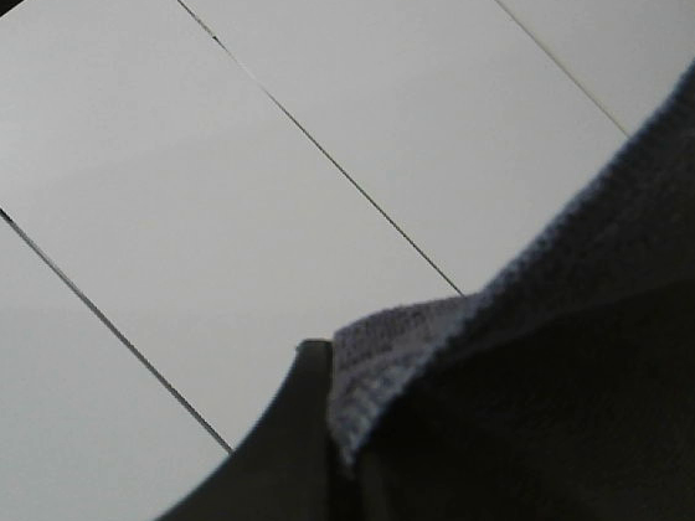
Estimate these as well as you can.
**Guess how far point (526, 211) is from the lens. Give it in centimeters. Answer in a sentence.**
From where the picture was taken, point (526, 211) is about 93.3 centimeters away.

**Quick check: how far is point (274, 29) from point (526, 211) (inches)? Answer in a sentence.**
The direct distance between point (274, 29) and point (526, 211) works out to 18.0 inches.

